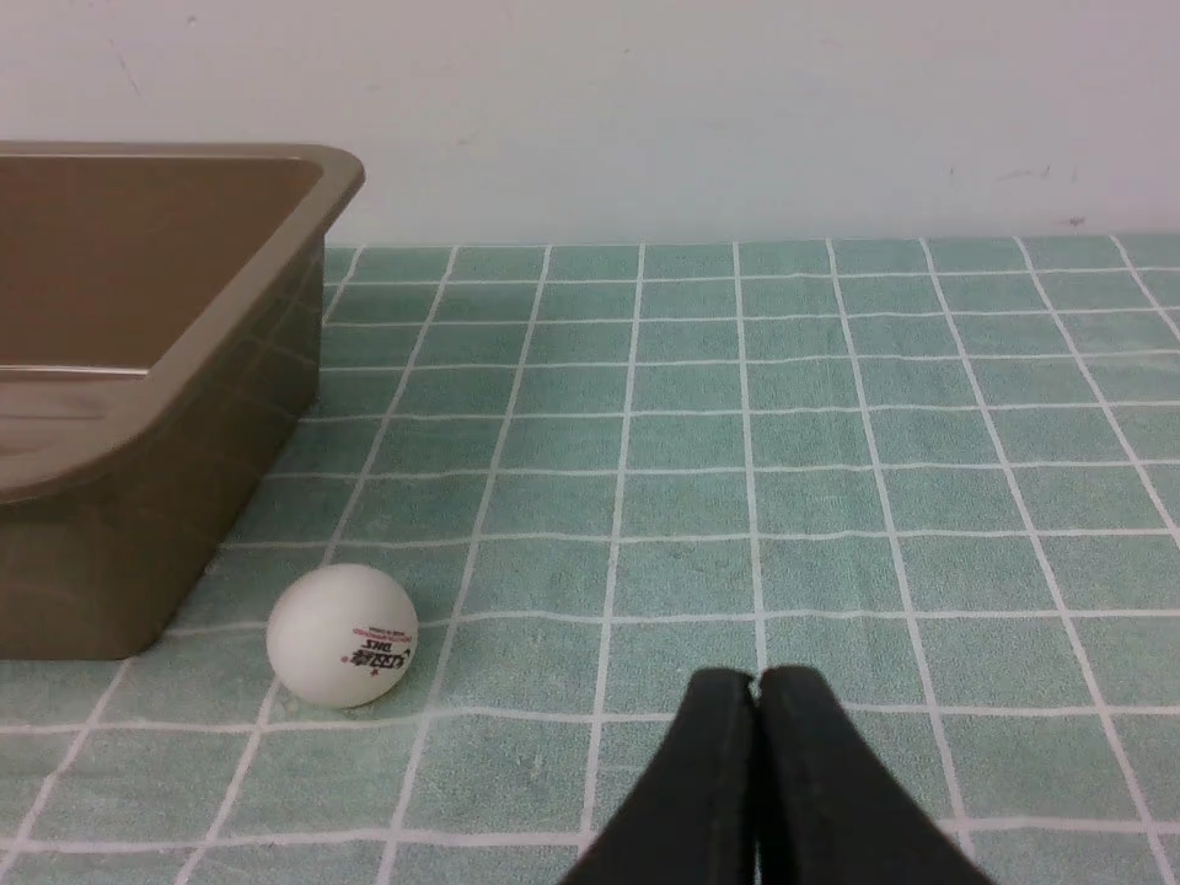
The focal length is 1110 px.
<question>What gripper opening do I need for the table tennis ball (cm)? Round it. Answer in JSON.</question>
<answer>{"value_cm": 4}</answer>
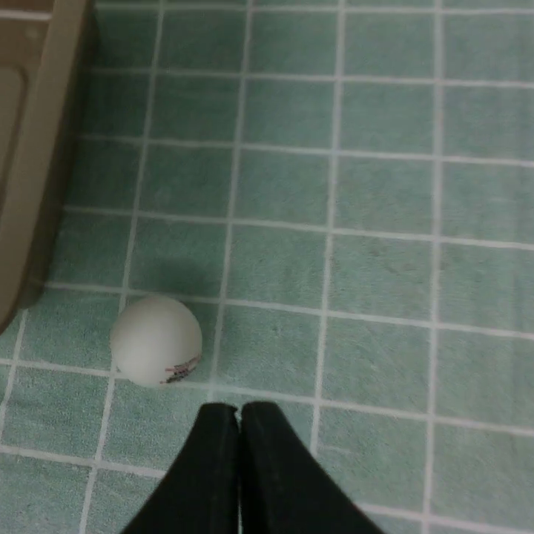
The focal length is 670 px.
<question>What gripper opening do I need for the ball (cm)? Round it. Answer in JSON.</question>
<answer>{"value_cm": 4}</answer>
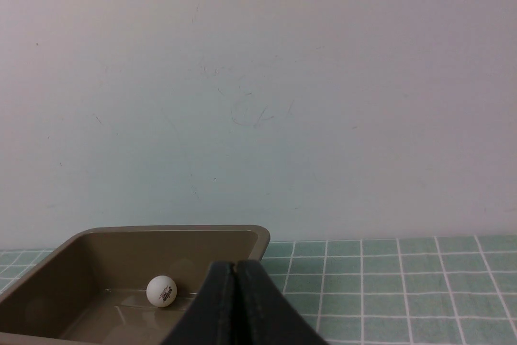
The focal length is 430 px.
<question>What gripper opening do I need for the white table tennis ball (cm)? Round it. Answer in JSON.</question>
<answer>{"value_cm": 4}</answer>
